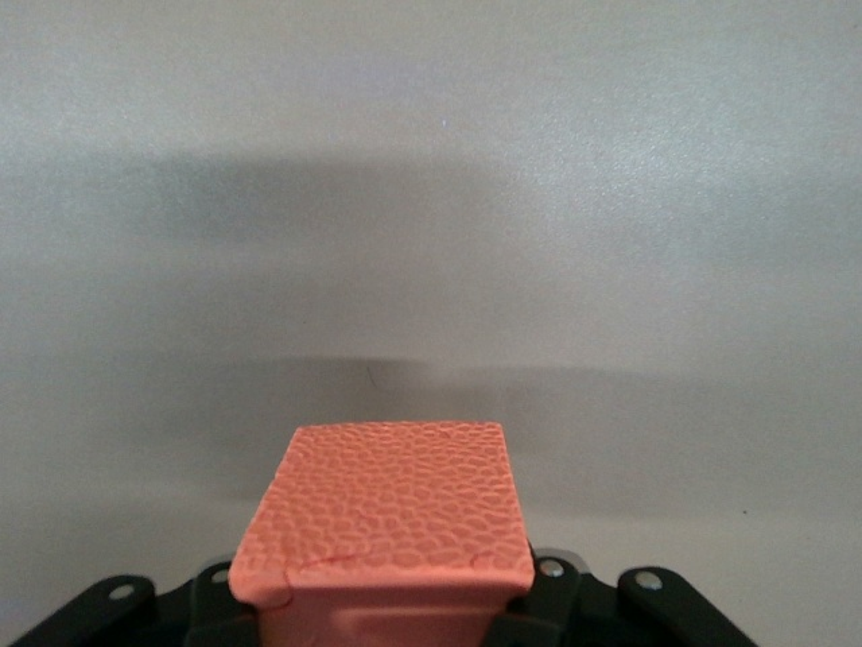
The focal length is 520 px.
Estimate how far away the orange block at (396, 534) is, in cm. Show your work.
Actual span: about 5.7 cm
Edge pixels: (245, 534), (524, 534)
Span in the image = 524 - 245 = 279 px
Depth = focal length * actual span / span in the image = 520 * 5.7 / 279 = 10.6 cm
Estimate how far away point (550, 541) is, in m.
0.242
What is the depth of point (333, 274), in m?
0.213
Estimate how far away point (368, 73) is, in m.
0.193
